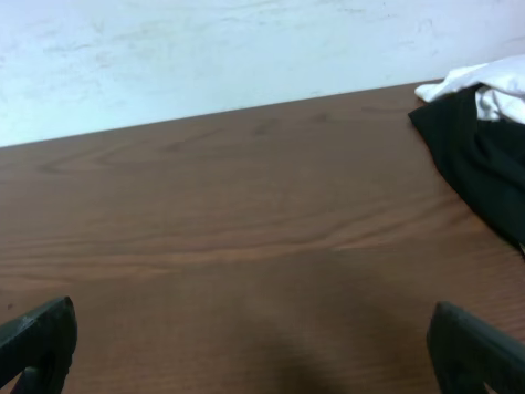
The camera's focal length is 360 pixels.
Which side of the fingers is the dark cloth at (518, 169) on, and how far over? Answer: Right 22.6cm
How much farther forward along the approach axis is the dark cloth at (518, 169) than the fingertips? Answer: 21.5cm
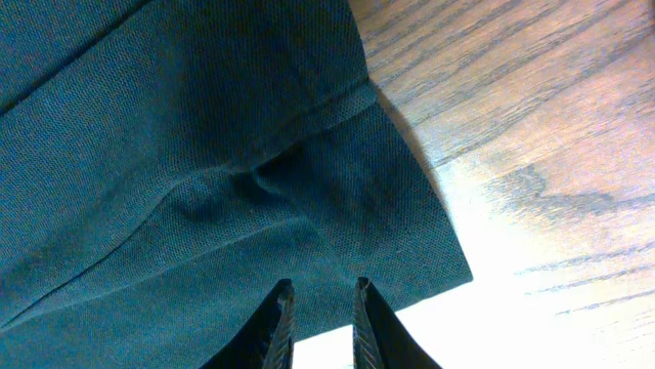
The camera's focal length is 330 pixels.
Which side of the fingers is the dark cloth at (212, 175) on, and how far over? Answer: Left 3.9cm
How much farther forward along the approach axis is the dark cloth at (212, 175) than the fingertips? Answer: 3.5cm
